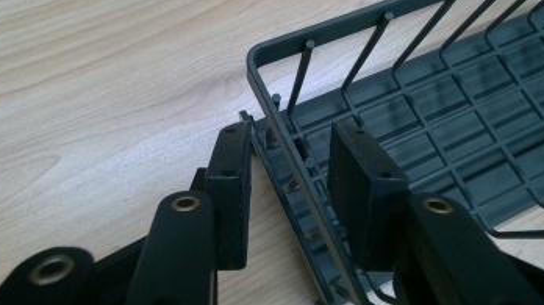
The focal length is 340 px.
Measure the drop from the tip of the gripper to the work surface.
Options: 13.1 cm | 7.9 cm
7.9 cm
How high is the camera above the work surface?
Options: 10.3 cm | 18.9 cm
18.9 cm
